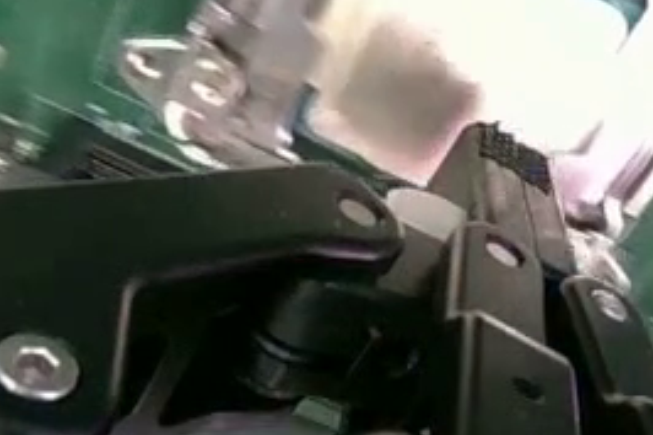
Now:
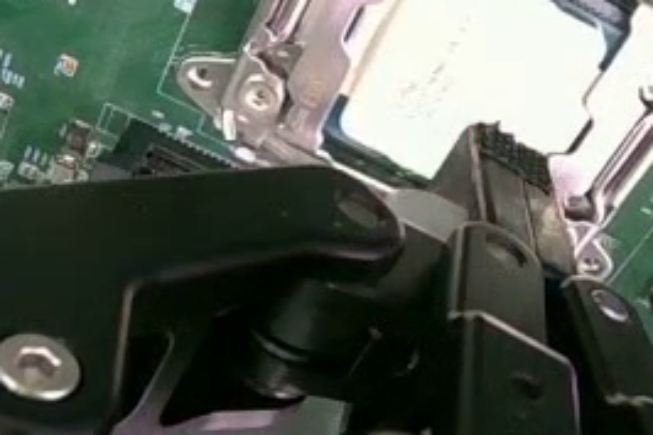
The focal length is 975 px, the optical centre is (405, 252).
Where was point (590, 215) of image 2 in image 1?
[602, 225]
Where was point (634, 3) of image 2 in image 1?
out of view
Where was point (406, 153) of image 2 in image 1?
[384, 153]
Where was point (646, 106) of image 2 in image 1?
out of view
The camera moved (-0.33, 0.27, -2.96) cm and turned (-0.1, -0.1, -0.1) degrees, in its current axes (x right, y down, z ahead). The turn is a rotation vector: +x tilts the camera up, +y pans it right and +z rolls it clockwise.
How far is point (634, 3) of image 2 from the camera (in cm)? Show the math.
In image 1: out of view, so can't triangulate
Estimated depth ≈ 18.0 cm
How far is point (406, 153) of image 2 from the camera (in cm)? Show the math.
In image 1: (384, 153)
Lens distortion: small
Without the rotation = (384, 153) rotated by (0.1, 0.1, 0.1) degrees = (386, 151)
Disparity in x = 386 - 406 = -20 px
Pixels from centre = 386 - 405 = -19 px
Depth = (focal length * move right - pixels from centre * move ahead) / disparity = (975 * (-0.33) - (-19) * (-2.96)) / (-20) = (-321.75 - 56.24) / (-20) = -377.99 / (-20) = 18.9 cm
